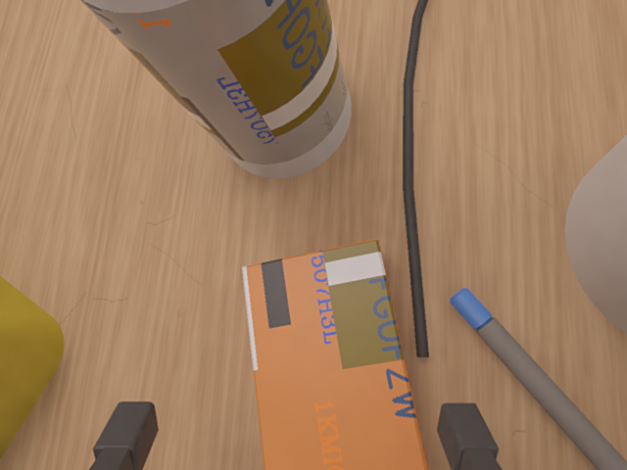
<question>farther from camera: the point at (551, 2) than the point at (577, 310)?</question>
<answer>Yes</answer>
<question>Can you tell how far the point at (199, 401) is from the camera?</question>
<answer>15.9 cm</answer>
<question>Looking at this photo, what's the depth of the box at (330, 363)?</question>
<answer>12.6 cm</answer>
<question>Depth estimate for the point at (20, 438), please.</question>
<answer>17.2 cm</answer>
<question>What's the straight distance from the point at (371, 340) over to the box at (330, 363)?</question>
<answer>1.5 cm</answer>
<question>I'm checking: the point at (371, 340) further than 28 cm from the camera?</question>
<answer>No</answer>
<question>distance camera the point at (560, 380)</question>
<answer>13.4 cm</answer>
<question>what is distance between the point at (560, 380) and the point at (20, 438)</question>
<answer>21.4 cm</answer>
